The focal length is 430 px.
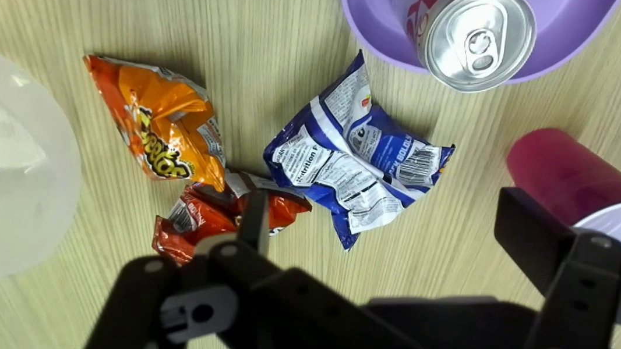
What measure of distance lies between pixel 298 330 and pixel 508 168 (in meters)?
0.351

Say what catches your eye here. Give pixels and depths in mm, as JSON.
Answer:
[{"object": "red snack bag", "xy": [200, 219], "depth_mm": 373}]

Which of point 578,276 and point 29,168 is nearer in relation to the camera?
point 578,276

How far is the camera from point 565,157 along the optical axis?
1.072ft

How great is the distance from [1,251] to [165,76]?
8.18 inches

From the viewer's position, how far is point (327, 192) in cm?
35.5

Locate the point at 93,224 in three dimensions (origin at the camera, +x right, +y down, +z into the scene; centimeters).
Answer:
(-21.8, 5.0, 42.6)

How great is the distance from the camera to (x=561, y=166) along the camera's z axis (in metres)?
0.320

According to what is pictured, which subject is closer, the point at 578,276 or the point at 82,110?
the point at 578,276

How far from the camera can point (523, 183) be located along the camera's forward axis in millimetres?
352

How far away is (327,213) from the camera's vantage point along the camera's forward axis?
42.1cm

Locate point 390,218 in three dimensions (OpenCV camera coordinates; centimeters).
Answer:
(6.4, 3.6, 34.5)

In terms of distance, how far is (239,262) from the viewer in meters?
0.107

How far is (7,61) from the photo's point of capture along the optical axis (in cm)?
30.5

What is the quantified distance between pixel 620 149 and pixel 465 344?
1.279ft

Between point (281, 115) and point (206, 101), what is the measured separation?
62 mm

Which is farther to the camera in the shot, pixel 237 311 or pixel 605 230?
pixel 605 230

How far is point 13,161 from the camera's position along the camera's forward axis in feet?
1.246
